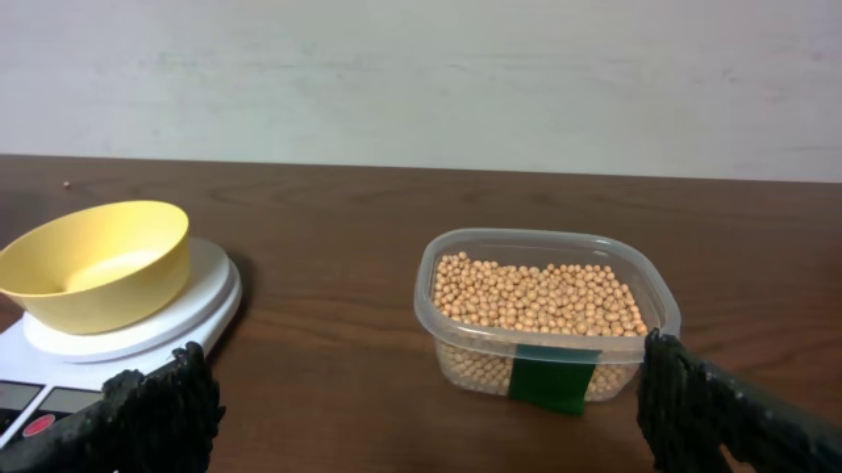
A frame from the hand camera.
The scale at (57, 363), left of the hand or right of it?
Left

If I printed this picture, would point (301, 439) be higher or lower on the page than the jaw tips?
Lower

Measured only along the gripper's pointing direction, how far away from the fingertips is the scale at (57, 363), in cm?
Around 15.0 cm

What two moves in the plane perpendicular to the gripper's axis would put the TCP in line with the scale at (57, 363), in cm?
Left: 24.4 cm / down: 12.7 cm

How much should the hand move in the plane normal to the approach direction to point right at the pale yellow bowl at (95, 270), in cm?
Left: 25.8 cm / down: 9.5 cm

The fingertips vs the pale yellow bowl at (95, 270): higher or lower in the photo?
Lower

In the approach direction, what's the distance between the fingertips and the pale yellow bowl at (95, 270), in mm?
Around 221 mm

